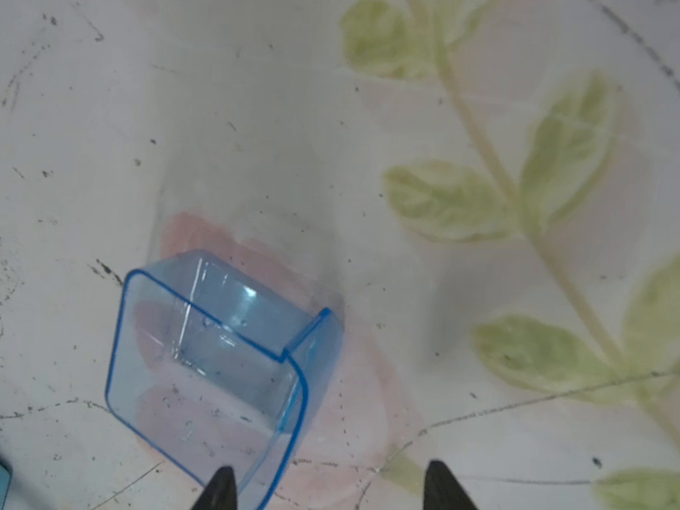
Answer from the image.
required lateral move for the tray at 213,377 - left
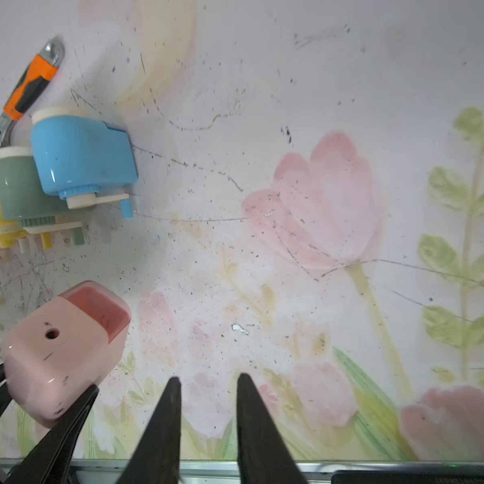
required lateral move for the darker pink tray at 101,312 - left
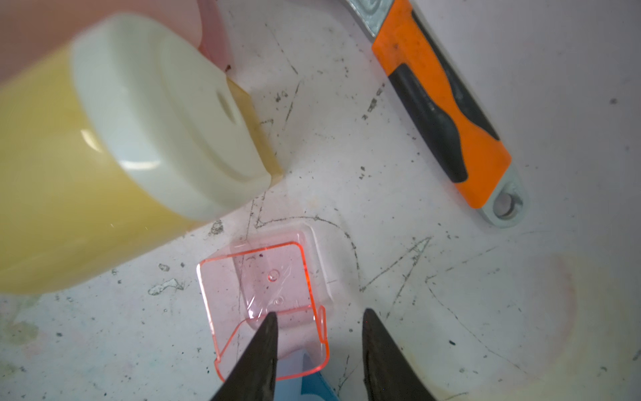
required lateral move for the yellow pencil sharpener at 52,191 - left
